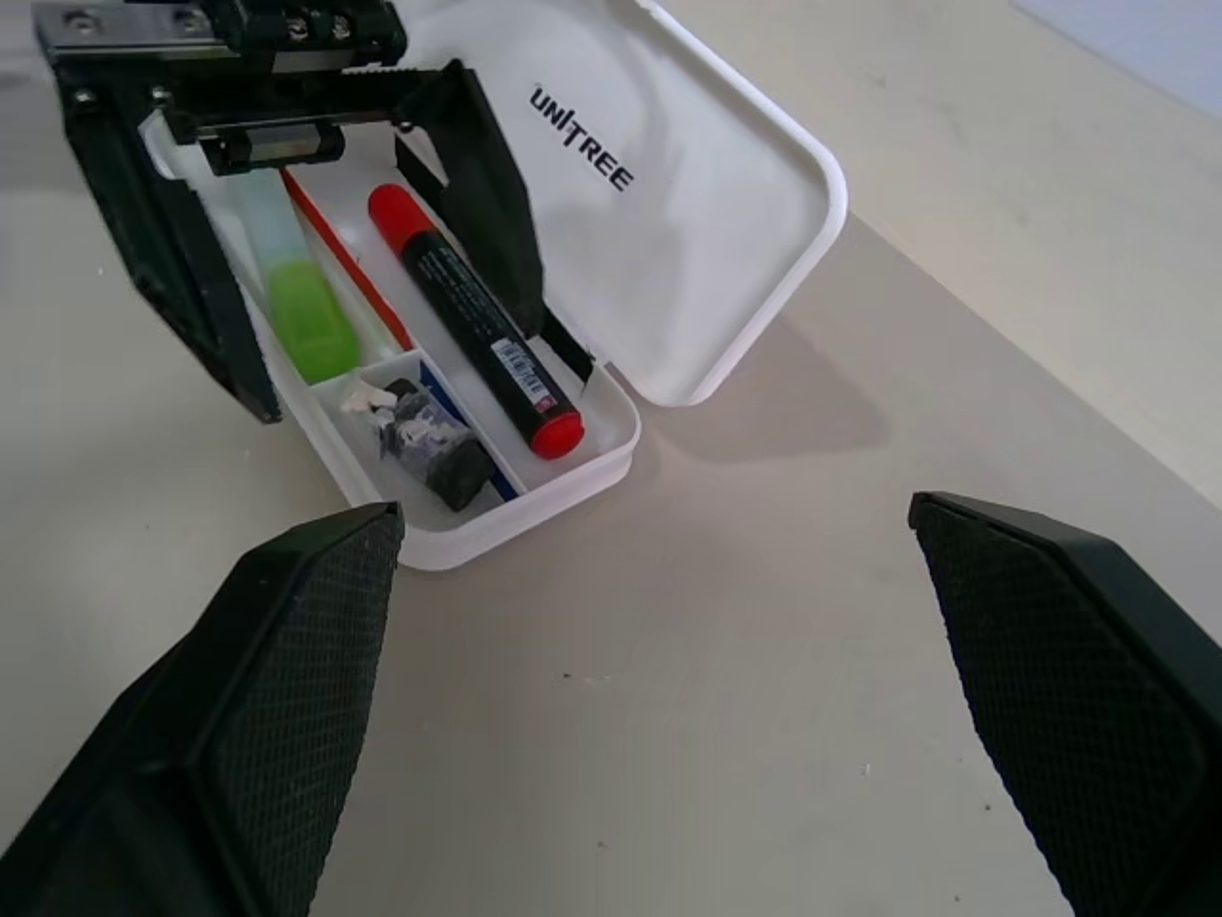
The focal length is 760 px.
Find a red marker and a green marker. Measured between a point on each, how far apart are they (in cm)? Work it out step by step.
Red marker: pixel (524, 386), depth ≈ 22.8 cm
Green marker: pixel (316, 335), depth ≈ 22.3 cm
Difference in the image plane ≈ 6.3 cm
Depth difference = 22.8 - 22.3 = 0.5 cm
Distance = √(difference in the image plane² + depth difference²) = √(6.3² + 0.5²) = 6.3 cm
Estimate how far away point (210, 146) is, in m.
0.188
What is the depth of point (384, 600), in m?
0.097
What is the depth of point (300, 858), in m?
0.068
